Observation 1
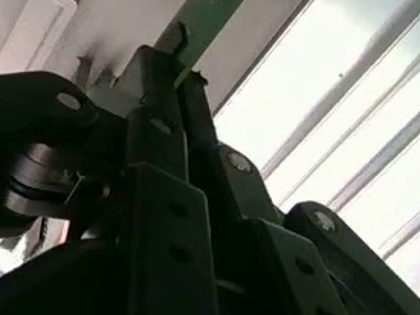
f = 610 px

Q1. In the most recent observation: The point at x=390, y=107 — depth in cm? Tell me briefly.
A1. Approximately 27.3 cm.

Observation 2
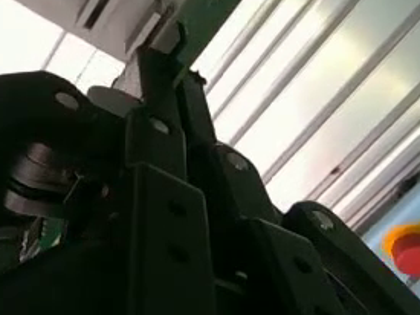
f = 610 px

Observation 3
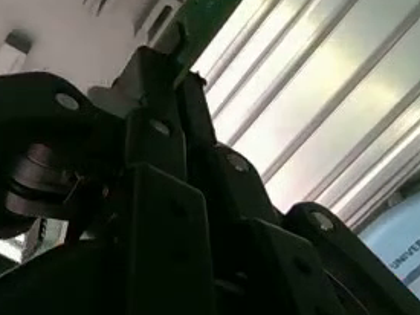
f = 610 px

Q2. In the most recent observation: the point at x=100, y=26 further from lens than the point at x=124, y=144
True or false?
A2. True

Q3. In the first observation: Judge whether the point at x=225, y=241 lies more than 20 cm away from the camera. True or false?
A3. False

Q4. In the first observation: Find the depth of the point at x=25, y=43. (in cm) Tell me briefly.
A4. Maybe 22.9 cm.

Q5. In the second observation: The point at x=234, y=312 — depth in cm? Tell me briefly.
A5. Roughly 9.4 cm from the viewpoint.

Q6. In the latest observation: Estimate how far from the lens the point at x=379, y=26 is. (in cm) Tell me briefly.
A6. Looks like 39.6 cm.

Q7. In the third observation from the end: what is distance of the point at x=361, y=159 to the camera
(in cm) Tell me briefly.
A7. Approximately 28.8 cm.

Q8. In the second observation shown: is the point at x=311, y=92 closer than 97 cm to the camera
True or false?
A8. True

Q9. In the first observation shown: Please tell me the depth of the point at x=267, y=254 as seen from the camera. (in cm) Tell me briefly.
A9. 9.9 cm from the camera.

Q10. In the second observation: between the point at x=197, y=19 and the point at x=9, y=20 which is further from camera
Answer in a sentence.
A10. The point at x=9, y=20 is further away.

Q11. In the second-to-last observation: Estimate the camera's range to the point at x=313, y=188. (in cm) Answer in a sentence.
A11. That's 46.7 cm.

